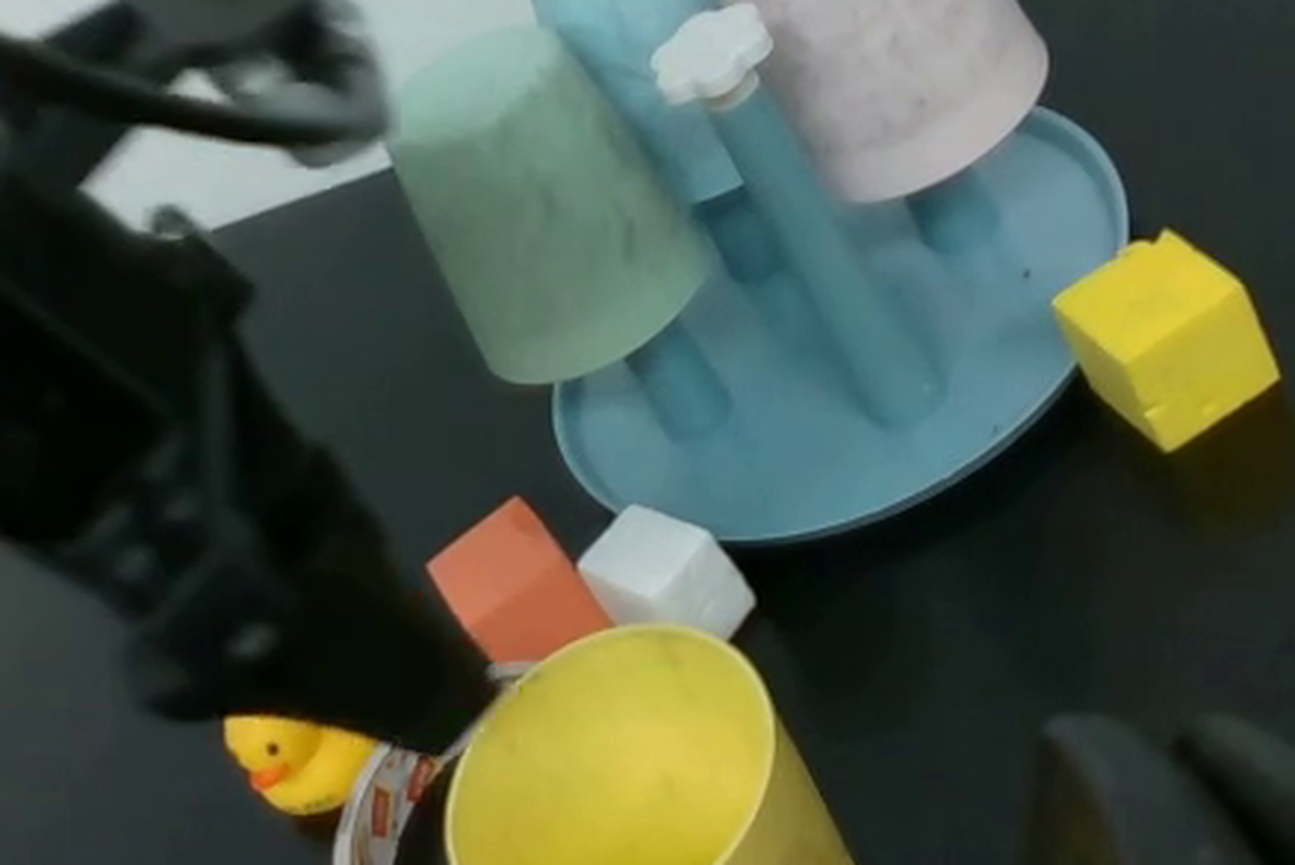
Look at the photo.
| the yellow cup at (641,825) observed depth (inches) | 15.0 |
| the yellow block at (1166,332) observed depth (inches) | 16.4 |
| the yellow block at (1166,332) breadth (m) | 0.043 |
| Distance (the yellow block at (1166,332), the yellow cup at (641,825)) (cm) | 16.9 |
